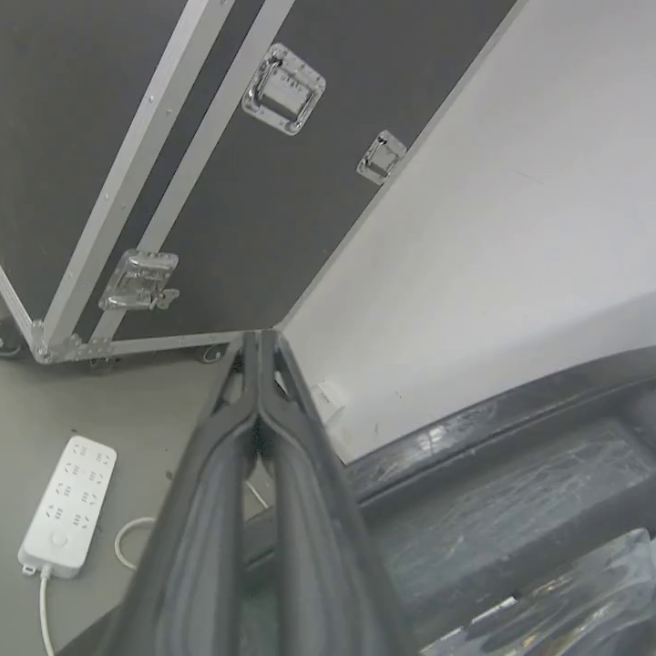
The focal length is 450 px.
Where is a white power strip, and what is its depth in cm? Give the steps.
Location: (66, 505)
Edge pixels: (26, 532), (87, 553)
Size in pixels = √((87 - 26)² + (553 - 532)²) = 65 px
True size ≈ 10.0 cm
Distance = focal length × true size / size in pixels = 450 × 10.0 / 65 = 69.2 cm
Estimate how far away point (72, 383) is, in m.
1.028
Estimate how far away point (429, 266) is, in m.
1.035
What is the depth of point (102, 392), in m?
1.055
